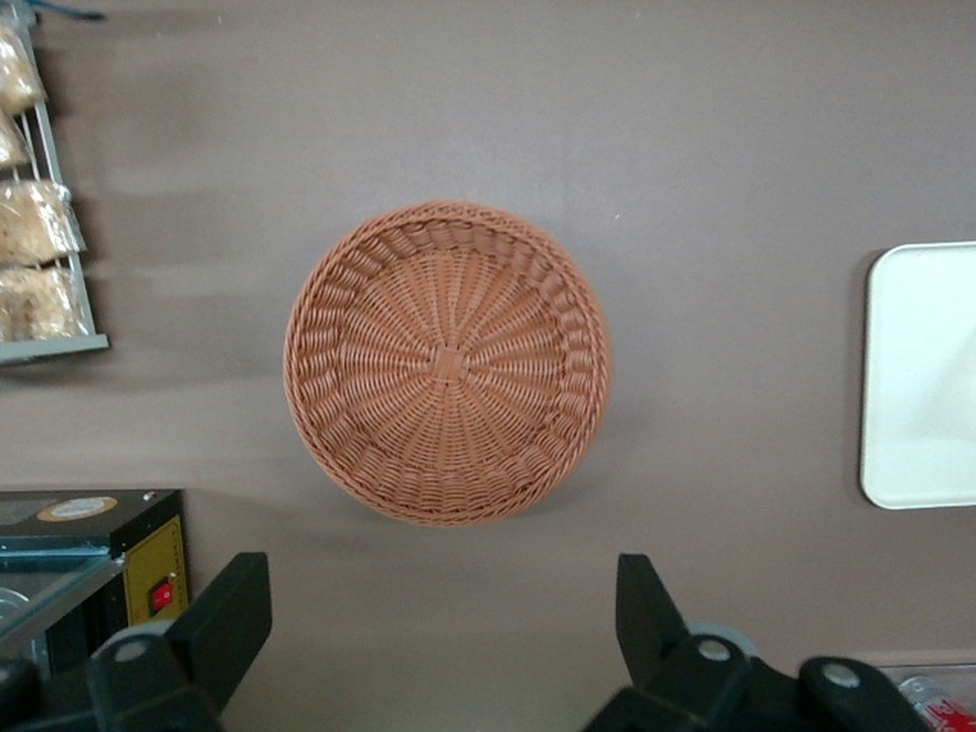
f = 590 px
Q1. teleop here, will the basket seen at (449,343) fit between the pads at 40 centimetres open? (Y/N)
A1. Y

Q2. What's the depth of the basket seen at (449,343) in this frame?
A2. It's 56.9 centimetres away.

